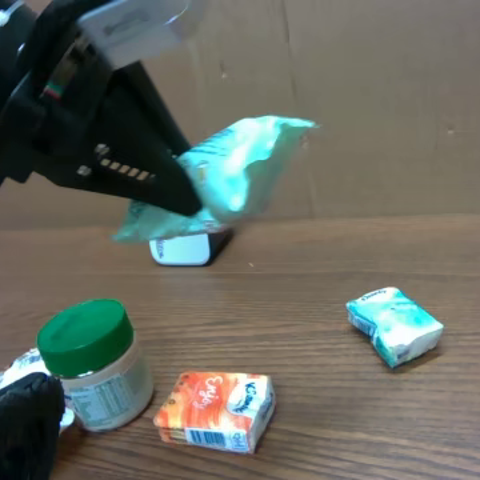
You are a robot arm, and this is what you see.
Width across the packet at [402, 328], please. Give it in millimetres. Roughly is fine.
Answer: About 70 mm, judging by the image.
